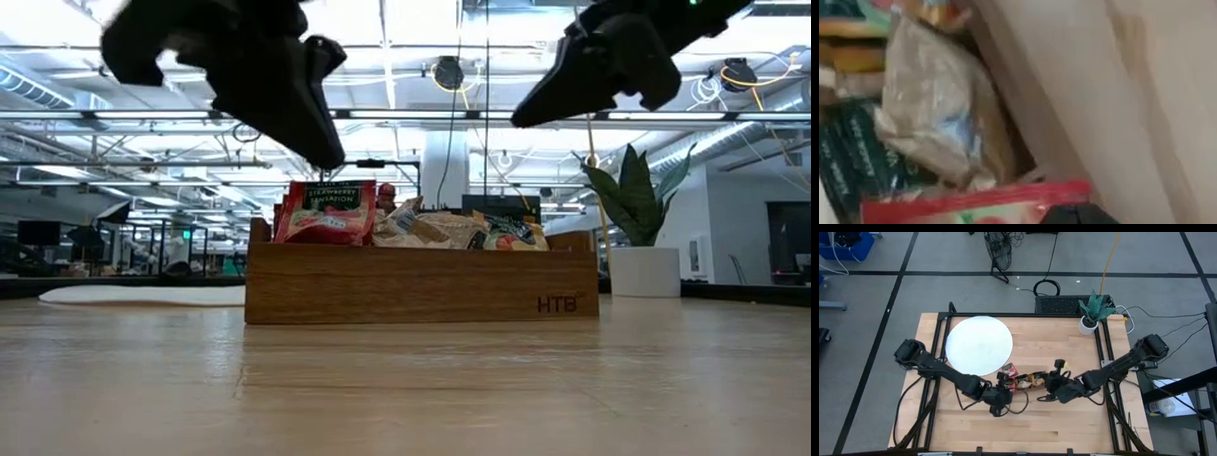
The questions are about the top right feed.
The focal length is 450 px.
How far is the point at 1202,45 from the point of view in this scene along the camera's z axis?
0.20 m

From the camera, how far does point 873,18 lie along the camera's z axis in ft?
0.62

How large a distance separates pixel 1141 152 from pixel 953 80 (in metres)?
0.09

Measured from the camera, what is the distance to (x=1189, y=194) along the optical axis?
181 millimetres

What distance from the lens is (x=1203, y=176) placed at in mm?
181

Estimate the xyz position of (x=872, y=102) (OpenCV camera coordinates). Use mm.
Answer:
(-53, -3, 165)

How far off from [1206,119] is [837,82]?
0.15 meters

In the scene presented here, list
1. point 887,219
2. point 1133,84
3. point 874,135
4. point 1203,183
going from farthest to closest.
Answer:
point 1133,84
point 1203,183
point 874,135
point 887,219

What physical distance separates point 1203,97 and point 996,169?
97 mm

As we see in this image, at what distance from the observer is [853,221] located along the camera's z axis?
148mm

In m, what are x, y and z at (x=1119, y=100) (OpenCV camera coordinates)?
(0.046, -0.005, 0.204)

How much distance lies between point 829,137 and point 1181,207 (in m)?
0.14

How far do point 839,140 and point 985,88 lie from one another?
0.183 feet

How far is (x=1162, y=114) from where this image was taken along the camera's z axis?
194 millimetres

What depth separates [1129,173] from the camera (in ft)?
0.64

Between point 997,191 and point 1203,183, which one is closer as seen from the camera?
point 997,191

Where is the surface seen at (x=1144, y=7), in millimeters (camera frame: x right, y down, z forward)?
(59, -48, 210)

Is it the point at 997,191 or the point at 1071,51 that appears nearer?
the point at 997,191

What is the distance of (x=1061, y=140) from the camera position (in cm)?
21.0

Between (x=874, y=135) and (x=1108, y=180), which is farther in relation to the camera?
(x=1108, y=180)

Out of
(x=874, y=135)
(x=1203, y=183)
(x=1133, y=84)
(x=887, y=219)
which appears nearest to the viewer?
(x=887, y=219)

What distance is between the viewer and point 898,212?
140mm

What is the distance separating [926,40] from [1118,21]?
9.4 cm
